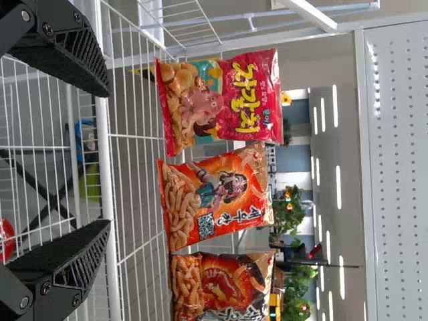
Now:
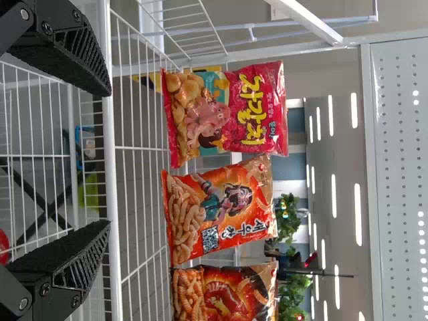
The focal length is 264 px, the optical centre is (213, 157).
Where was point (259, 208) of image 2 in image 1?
[254, 195]
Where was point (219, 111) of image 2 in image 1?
[212, 99]
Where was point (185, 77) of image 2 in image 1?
[179, 66]
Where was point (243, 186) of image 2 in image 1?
[237, 173]
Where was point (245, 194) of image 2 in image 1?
[239, 182]
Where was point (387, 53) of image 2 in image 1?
[381, 38]
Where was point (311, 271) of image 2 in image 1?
[316, 262]
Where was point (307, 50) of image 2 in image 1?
[301, 37]
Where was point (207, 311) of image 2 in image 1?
[204, 296]
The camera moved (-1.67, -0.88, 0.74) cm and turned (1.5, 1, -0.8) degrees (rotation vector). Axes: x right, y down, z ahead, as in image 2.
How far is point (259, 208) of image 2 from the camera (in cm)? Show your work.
Match in image 1: (254, 195)
Lens distortion: small
Corrected for the turn = (254, 195) rotated by (-1.5, -1, 0.8) degrees = (249, 203)
Shift in x = 249 - 259 = -10 px
Pixels from centre = 249 - 213 = 36 px
Depth = (focal length * move right - pixels from centre * move ahead) / shift = (264 * (-1.67) - 36 * 0.74) / (-10) = (-440.88 - 26.64) / (-10) = -467.52 / (-10) = 46.8 cm
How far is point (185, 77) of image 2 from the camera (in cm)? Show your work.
Match in image 1: (179, 66)
Lens distortion: small
Corrected for the turn = (179, 66) rotated by (-1.5, -1, 0.8) degrees = (176, 73)
Shift in x = 176 - 185 = -9 px, too small to triangulate
Depth by eye ~ 43.9 cm
